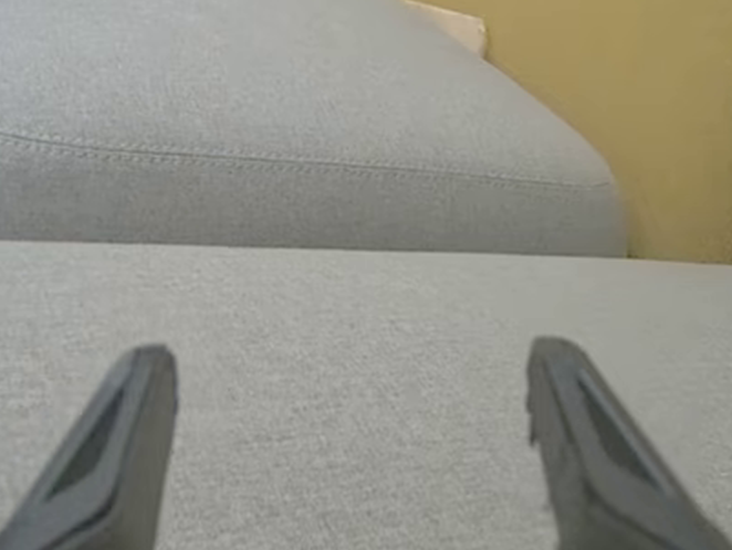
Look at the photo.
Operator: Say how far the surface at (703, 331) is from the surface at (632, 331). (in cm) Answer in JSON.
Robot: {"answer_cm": 4.4}
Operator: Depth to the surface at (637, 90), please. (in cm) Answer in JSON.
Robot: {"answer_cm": 79.8}
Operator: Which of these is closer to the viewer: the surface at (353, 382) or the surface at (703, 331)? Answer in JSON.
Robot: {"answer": "surface at (353, 382)"}
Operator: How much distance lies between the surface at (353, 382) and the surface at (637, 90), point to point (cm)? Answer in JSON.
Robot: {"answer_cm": 59.9}
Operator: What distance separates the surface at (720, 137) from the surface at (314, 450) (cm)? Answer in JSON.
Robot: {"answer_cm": 58.4}
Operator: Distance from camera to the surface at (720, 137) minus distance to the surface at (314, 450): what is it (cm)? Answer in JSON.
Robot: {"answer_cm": 47.5}
